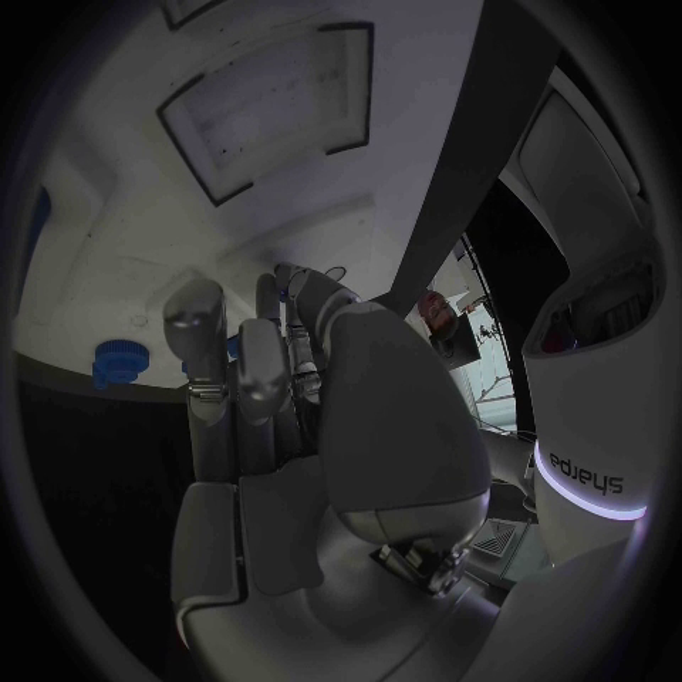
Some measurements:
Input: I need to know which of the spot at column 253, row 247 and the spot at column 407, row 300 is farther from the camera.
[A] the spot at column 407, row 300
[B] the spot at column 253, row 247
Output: [A] the spot at column 407, row 300
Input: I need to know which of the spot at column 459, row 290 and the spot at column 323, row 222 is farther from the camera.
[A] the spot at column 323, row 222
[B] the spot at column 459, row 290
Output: [B] the spot at column 459, row 290
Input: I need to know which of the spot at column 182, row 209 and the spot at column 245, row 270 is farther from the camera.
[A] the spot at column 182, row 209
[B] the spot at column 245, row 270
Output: [B] the spot at column 245, row 270
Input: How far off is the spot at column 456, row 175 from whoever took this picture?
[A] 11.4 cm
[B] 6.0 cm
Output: [A] 11.4 cm
